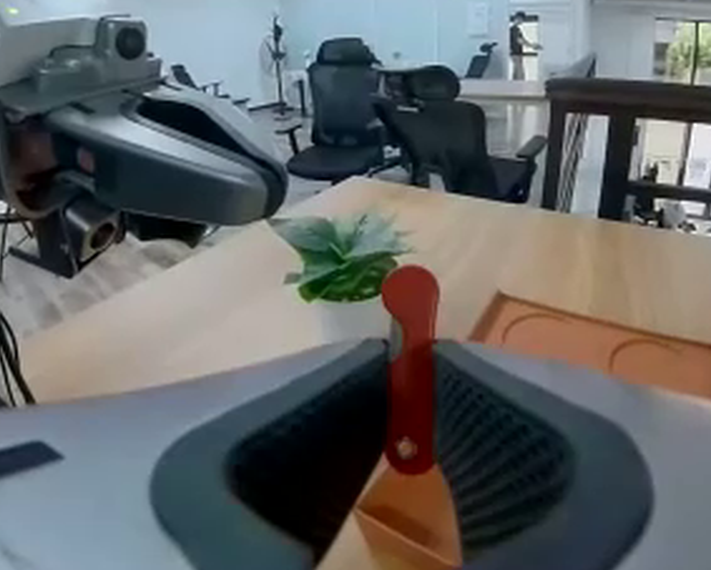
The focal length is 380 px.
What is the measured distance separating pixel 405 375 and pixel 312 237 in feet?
1.05

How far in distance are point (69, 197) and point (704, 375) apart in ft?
1.59

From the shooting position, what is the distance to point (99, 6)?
15.4 cm

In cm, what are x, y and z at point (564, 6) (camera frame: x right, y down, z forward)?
(274.1, -348.1, 353.5)

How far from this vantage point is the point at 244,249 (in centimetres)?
69.4

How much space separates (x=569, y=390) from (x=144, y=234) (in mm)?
217

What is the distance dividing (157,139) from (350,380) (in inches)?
4.88

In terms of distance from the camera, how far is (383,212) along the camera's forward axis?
2.582 feet

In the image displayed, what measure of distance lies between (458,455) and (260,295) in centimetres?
50.8

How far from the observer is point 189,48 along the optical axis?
4.59 m

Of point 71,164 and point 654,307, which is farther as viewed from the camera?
point 654,307

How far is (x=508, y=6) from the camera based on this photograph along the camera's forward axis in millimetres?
3794

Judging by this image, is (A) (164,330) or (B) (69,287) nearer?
(A) (164,330)

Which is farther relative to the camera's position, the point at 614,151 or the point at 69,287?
the point at 69,287

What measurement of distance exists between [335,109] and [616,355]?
2.33 m

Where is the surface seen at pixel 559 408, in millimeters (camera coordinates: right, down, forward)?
(38, 26, 70)

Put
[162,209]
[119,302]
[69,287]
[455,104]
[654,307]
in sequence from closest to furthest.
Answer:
[162,209]
[654,307]
[119,302]
[455,104]
[69,287]

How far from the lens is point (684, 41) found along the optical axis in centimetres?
356.7

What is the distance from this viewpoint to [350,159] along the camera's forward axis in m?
2.21

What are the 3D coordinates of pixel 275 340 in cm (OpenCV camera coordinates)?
(-10.1, 7.1, 50.2)

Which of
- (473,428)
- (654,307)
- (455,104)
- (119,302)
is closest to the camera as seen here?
(473,428)

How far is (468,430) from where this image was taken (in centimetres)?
9.5

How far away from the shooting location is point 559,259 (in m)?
0.58
